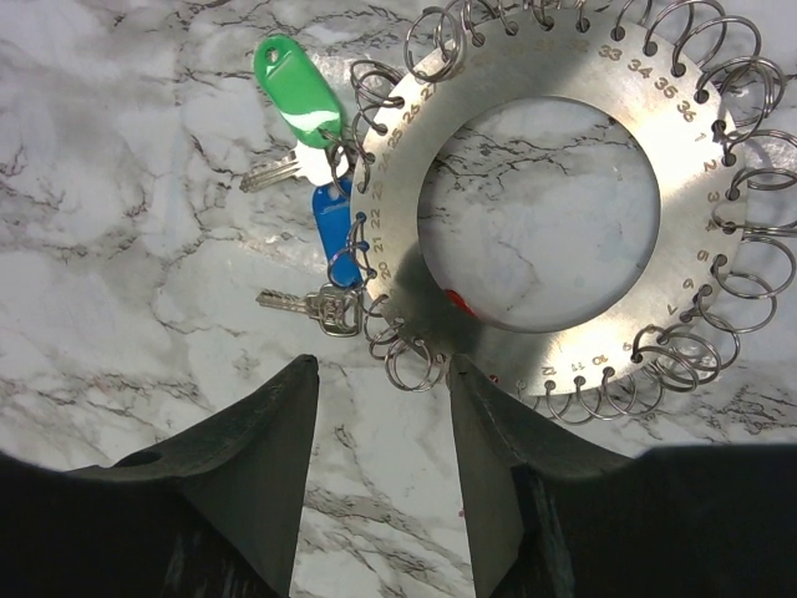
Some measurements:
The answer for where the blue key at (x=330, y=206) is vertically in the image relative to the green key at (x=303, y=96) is down.
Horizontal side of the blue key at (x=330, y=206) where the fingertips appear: right
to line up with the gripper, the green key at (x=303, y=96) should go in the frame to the right.
